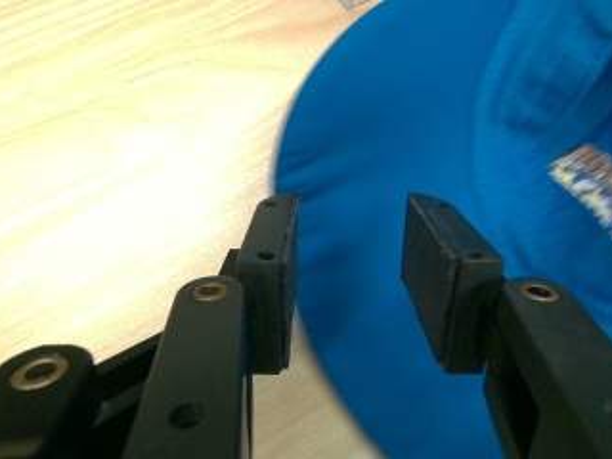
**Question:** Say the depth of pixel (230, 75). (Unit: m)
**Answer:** 0.162

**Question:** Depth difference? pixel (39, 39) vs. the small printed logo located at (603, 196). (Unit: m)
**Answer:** 0.025

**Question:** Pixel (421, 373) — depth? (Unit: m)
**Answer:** 0.116

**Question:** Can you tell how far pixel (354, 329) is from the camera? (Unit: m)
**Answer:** 0.123

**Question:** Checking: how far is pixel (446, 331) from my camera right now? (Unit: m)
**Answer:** 0.080

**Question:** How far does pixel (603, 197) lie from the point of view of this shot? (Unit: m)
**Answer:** 0.142

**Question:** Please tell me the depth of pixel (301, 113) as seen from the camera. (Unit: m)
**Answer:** 0.152

